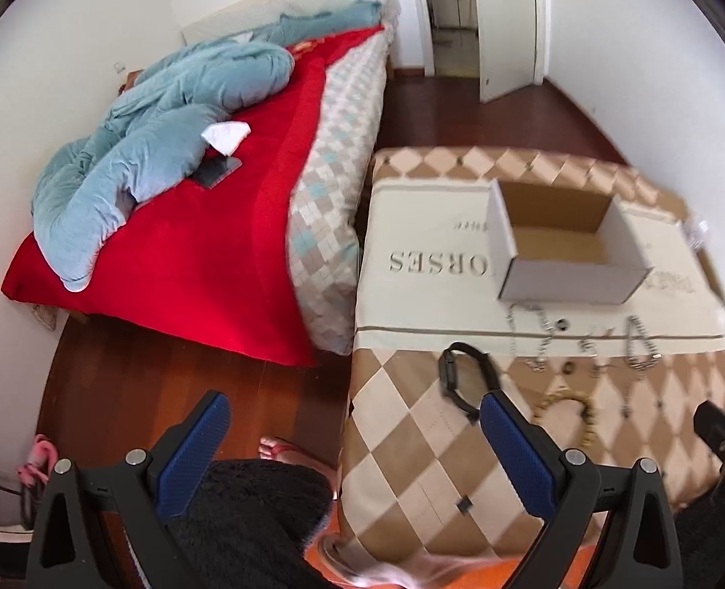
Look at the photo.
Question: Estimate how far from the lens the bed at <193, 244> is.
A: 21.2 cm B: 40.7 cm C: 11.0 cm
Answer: B

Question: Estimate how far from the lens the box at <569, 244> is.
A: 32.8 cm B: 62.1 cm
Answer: A

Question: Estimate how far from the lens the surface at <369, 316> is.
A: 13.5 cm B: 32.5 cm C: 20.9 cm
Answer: B

